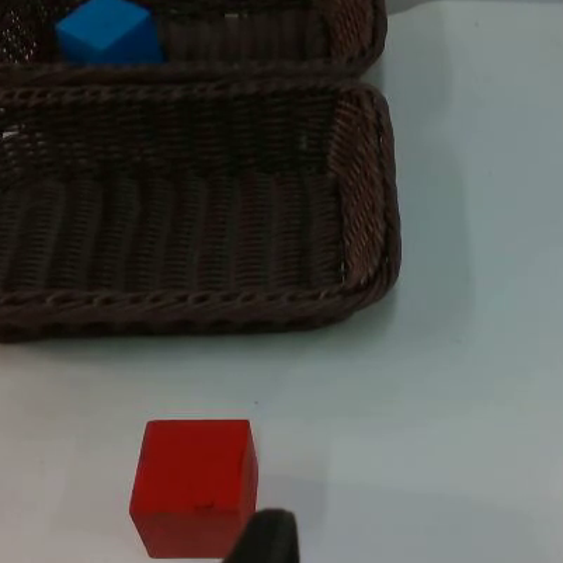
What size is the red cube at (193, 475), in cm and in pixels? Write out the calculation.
Real size ≈ 6.5 cm
Endpoints: (193, 421), (193, 558)
Size in the image = 558 - 421 = 137 px
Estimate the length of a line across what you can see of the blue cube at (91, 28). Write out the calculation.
Real size ≈ 6.6 cm
Endpoints: (56, 28), (155, 28)
Size in the image = 155 - 56 = 99 px
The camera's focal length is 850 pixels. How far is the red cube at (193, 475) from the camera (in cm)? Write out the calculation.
Distance = focal length · real size / size in the image = 850 · 6.5 / 137 = 40.3 cm
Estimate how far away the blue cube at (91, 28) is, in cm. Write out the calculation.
Distance = focal length · real size / size in the image = 850 · 6.6 / 99 = 56.7 cm
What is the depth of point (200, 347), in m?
0.49
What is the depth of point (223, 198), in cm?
55.4
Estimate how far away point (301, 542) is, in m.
0.41
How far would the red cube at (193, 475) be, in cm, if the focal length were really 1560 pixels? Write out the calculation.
Distance = focal length · real size / size in the image = 1560 · 6.5 / 137 = 74.0 cm
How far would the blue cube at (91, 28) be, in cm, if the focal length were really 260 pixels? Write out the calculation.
Distance = focal length · real size / size in the image = 260 · 6.6 / 99 = 17.3 cm
